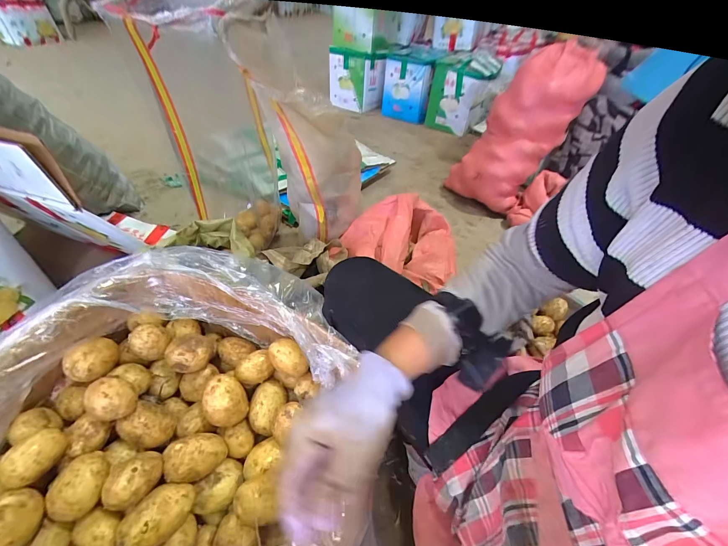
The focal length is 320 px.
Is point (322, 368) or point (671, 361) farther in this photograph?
point (322, 368)

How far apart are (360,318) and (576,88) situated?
3.941ft

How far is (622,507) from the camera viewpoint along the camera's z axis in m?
0.177

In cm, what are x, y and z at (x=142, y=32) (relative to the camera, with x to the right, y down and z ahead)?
(-39.4, -42.7, 57.0)

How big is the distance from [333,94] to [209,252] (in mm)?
1652

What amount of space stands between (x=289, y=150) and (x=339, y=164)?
12.2 centimetres

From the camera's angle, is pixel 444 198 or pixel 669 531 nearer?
pixel 669 531

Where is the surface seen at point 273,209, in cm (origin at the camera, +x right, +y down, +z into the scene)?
(-31.6, -22.1, 112.7)

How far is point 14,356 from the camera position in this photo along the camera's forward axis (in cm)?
40.8

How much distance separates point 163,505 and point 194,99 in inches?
42.76

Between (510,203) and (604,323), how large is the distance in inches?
47.47

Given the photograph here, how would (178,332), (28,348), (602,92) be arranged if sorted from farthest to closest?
(602,92) → (178,332) → (28,348)

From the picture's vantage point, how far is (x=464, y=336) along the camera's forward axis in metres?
0.339

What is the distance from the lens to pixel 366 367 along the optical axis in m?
0.313

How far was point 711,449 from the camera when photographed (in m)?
0.141

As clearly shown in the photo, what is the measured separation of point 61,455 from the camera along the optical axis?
41.9 centimetres

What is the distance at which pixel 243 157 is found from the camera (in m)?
1.304

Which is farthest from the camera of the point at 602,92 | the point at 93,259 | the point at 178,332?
the point at 602,92

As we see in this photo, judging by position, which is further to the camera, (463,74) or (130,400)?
(463,74)

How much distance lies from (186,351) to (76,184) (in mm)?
839

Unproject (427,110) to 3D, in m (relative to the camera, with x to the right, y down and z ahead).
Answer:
(0.430, -1.105, 2.184)

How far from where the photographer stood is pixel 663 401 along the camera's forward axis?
0.539 ft

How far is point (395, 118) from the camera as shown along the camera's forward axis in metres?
1.906
